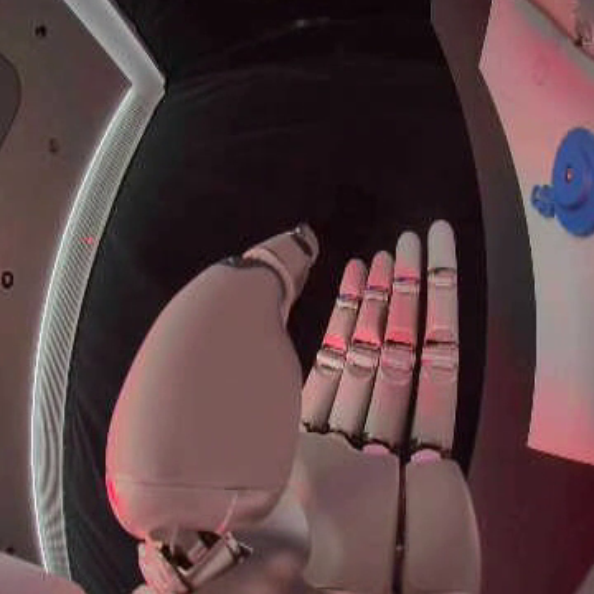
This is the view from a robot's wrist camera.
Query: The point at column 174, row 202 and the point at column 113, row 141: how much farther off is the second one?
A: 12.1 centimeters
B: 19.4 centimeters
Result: A
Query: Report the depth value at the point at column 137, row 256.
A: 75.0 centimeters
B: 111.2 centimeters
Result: A
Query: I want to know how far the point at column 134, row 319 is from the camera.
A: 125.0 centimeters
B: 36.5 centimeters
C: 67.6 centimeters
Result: C
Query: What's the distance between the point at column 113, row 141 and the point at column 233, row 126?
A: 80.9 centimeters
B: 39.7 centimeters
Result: A
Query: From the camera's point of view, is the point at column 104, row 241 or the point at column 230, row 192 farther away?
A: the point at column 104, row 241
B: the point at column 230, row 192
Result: A
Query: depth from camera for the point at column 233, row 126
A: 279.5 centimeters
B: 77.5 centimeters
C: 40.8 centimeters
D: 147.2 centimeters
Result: B
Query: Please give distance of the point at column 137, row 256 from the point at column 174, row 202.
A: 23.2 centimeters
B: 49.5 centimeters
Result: A
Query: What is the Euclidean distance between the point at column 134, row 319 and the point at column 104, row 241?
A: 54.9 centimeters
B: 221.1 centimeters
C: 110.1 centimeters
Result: A
